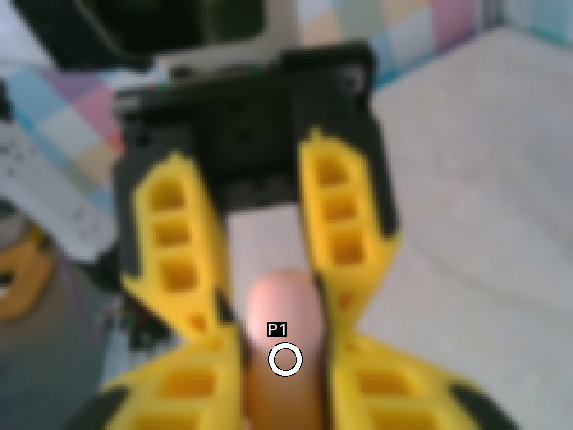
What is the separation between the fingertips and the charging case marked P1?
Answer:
1.6 cm
